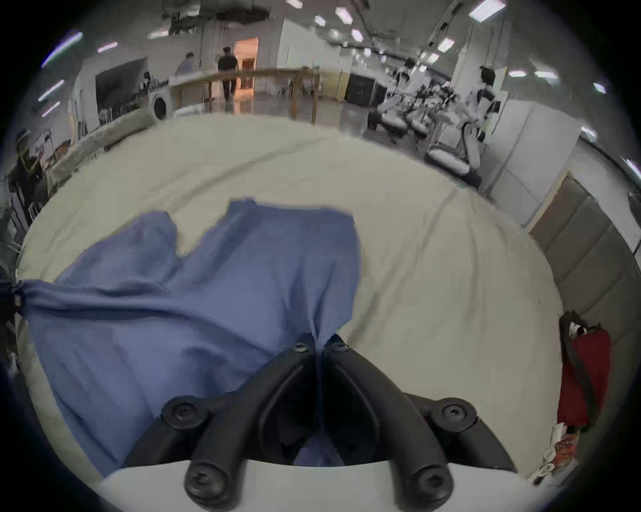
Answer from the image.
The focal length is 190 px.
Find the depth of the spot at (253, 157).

0.348 meters

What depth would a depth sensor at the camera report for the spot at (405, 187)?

0.375 meters

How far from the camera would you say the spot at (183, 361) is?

0.099 meters

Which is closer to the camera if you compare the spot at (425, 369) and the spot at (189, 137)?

The spot at (425, 369)

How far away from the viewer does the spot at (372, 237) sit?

0.244 meters

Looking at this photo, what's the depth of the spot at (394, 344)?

0.157 meters

